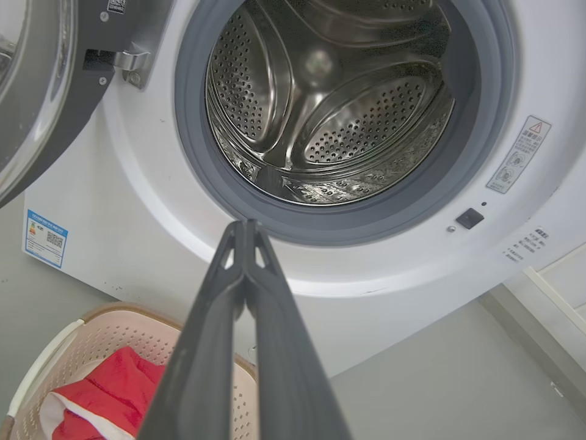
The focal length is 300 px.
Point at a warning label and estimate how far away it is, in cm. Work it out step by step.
Pixel: (536, 129)
Opposite edges: (497, 191), (541, 120)
Span in pixels = √((541 - 497)² + (191 - 120)²) = 84 px
Real span ≈ 8.1 cm
Distance from the camera = focal length · real span / span in pixels = 300 · 8.1 / 84 = 28.9 cm
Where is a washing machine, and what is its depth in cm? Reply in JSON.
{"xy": [406, 127], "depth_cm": 69.3}
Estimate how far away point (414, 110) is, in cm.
67.2
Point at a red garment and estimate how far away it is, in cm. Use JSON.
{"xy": [113, 393], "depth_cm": 37.8}
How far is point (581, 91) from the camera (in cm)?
25.8
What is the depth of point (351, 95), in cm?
66.6
